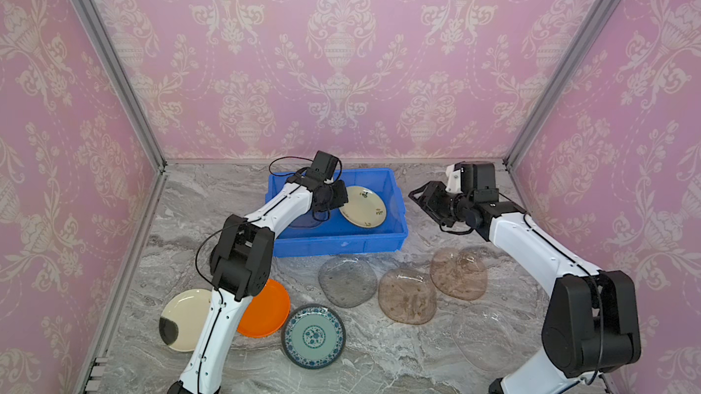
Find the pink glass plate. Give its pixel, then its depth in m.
(456, 274), 0.976 m
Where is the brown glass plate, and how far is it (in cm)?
(407, 295), 93.6 cm
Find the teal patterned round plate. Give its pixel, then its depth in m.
(314, 336), 0.866 m
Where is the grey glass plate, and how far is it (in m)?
(348, 281), 0.961 m
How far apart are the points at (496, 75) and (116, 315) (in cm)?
119.4
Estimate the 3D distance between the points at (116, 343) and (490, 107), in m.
1.192
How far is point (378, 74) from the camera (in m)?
1.020
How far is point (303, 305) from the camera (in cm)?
91.9
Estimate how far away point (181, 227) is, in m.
1.077
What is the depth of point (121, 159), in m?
1.058
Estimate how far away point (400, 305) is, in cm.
91.7
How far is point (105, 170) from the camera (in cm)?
97.2
